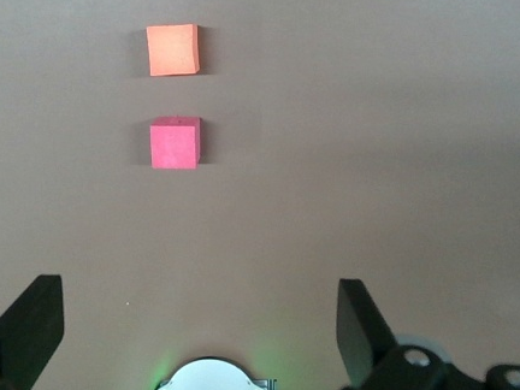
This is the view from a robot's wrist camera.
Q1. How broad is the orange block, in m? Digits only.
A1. 0.062

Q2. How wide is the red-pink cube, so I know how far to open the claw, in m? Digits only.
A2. 0.064

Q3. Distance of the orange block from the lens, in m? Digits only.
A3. 0.588

